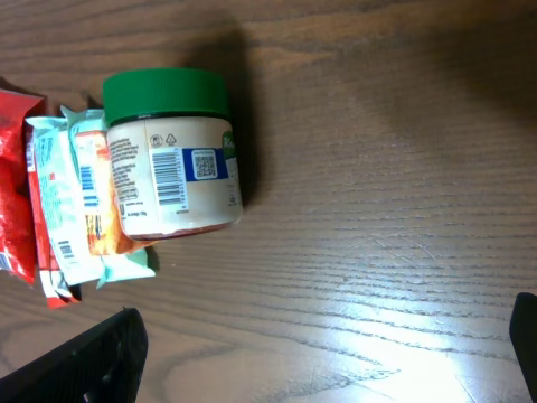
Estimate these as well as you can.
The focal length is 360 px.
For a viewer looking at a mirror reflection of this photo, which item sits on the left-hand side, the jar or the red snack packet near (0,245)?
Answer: the jar
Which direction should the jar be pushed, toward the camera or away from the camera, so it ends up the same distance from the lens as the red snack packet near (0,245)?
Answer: away from the camera
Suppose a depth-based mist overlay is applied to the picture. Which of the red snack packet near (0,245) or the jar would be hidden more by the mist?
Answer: the red snack packet
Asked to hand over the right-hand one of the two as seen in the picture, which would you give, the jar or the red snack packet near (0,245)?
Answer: the jar
